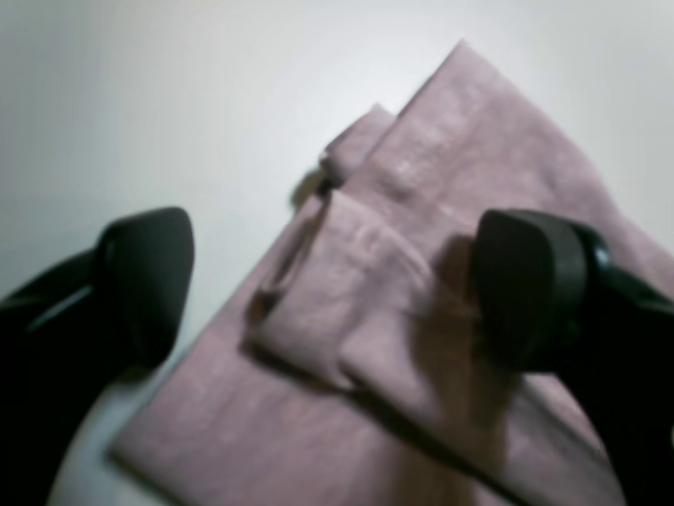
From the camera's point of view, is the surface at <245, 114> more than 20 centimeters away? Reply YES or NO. NO
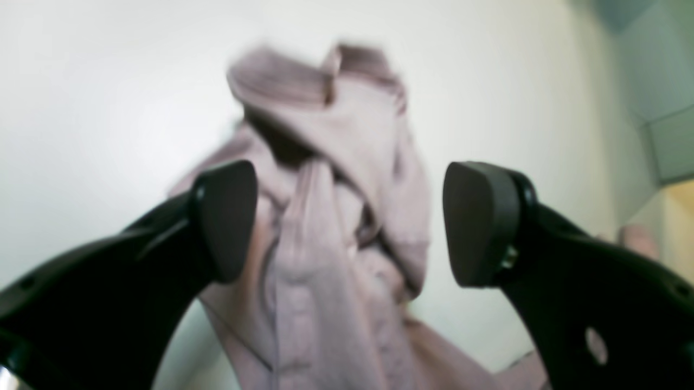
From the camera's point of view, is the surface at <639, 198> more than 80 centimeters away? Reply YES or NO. NO
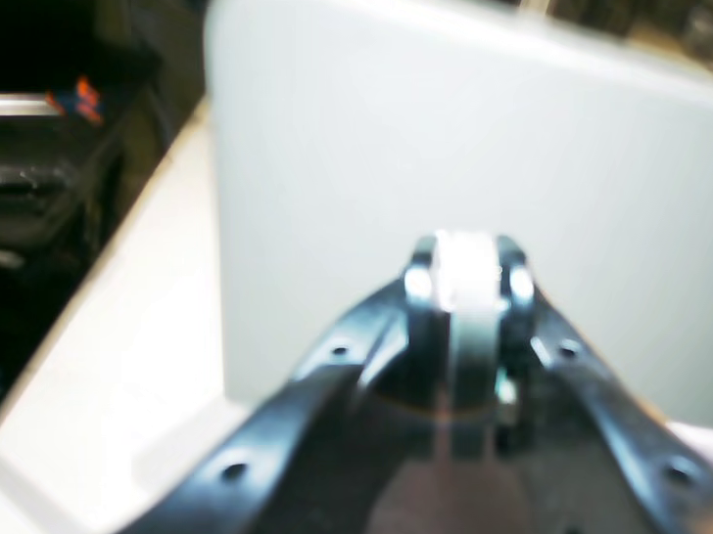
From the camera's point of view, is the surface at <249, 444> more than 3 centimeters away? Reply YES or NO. YES
